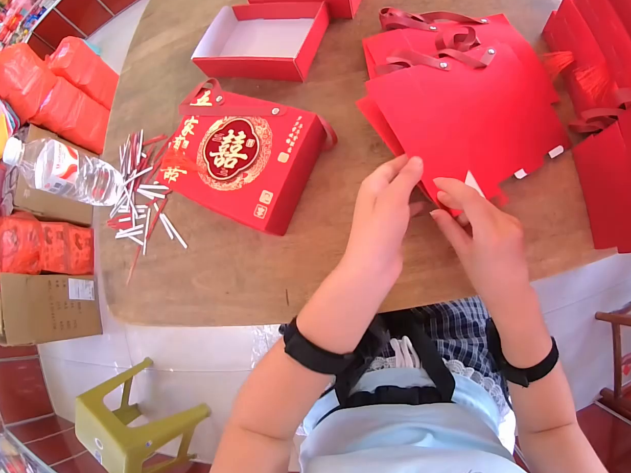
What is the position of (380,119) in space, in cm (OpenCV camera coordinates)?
(6.5, -12.1, 30.3)

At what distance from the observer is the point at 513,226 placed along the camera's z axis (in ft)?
0.699

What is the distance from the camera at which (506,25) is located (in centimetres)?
32.0

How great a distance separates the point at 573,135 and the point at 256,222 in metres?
0.412

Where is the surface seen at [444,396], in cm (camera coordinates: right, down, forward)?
(15.2, 20.2, 33.0)

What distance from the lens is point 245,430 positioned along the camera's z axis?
26.7cm

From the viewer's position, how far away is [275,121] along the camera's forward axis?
12.65 inches

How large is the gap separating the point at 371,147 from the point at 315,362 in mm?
243

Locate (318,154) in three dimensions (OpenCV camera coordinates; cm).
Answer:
(0.2, -9.6, 36.1)

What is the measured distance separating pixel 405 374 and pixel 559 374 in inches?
7.58

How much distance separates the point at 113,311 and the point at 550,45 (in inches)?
31.37

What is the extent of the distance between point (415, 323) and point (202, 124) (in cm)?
39.3

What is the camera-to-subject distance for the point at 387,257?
24.3 cm

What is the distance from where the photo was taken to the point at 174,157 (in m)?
0.353

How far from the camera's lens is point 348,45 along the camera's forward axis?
0.385m

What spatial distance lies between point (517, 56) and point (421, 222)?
27.4 cm

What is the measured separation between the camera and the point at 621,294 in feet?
2.666

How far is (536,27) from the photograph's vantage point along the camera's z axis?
32.0cm
